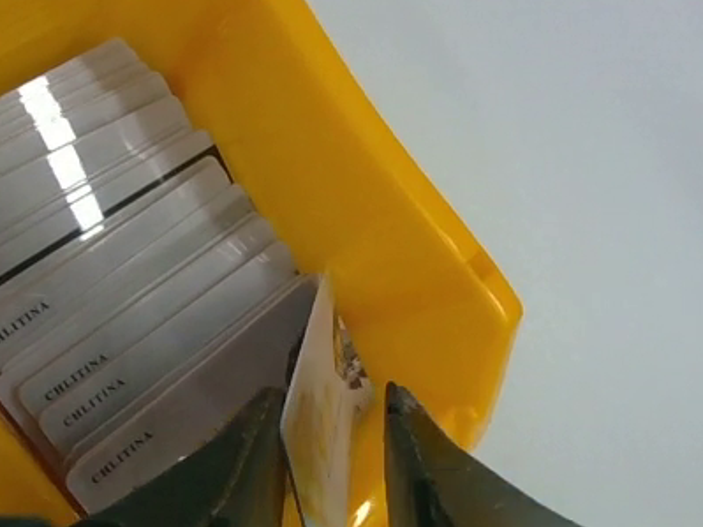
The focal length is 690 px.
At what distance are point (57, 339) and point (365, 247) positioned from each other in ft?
0.278

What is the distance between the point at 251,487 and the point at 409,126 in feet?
0.667

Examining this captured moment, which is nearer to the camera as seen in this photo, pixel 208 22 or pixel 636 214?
pixel 208 22

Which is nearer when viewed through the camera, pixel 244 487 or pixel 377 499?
pixel 244 487

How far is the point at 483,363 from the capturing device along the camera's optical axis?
18.8 centimetres

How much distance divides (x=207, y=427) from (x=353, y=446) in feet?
0.164

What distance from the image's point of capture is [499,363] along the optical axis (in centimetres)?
18.8

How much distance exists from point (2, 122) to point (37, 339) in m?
0.058

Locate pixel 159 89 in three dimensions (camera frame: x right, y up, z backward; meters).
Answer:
(-0.056, 0.051, -0.204)

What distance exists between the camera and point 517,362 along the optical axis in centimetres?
27.1

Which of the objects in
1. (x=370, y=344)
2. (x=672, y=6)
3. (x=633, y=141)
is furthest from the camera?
(x=672, y=6)

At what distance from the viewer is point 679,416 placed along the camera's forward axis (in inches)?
12.14

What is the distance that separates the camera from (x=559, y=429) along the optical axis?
27.4 centimetres

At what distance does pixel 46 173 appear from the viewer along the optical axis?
18.2 cm

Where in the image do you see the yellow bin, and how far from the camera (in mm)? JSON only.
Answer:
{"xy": [425, 245], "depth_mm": 177}

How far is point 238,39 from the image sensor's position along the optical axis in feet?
0.580

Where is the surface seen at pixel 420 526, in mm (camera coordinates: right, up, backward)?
(8, -31, -79)

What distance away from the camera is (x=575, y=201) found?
30.6cm
